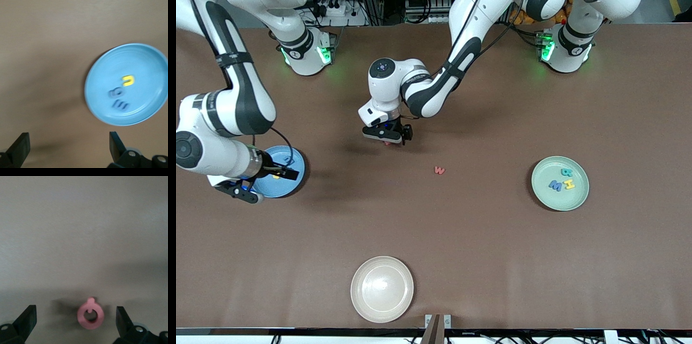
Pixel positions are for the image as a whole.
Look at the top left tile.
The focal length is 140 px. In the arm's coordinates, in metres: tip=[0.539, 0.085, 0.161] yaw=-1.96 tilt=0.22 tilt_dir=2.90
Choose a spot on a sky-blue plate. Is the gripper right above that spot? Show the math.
Sky-blue plate: at (119, 94)
Where the gripper would land: (71, 86)
Gap right in the image ≈ 0.118 m
Gap up in the image ≈ -0.021 m
Image right, in the arm's axes = (cos(yaw), sin(yaw)) = (cos(-1.96), sin(-1.96)) = (-0.379, -0.925)
Image up, in the arm's axes = (-sin(yaw), cos(yaw)) = (0.925, -0.379)
Move = gap right × image right + gap up × image up = 0.118 × (-0.379, -0.925) + (-0.021) × (0.925, -0.379) = (-0.064, -0.101) m
Target = tip + move = (0.539, 0.085) + (-0.064, -0.101) = (0.475, -0.016) m
Distance to move = √((-0.064)² + (-0.101)²) = 0.120 m
Lined up (within 0.02 m)? 0.120 ≥ 0.02, so no
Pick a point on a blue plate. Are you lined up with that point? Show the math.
Blue plate: at (97, 101)
Where the gripper would land: (71, 86)
Gap right in the image ≈ 0.061 m
Gap up in the image ≈ -0.036 m
Image right, in the arm's axes = (cos(yaw), sin(yaw)) = (cos(-1.96), sin(-1.96)) = (-0.379, -0.925)
Image up, in the arm's axes = (-sin(yaw), cos(yaw)) = (0.925, -0.379)
Move = gap right × image right + gap up × image up = 0.061 × (-0.379, -0.925) + (-0.036) × (0.925, -0.379) = (-0.056, -0.043) m
Target = tip + move = (0.539, 0.085) + (-0.056, -0.043) = (0.483, 0.042) m
Distance to move = √((-0.056)² + (-0.043)²) = 0.071 m
Lined up (within 0.02 m)? 0.071 ≥ 0.02, so no
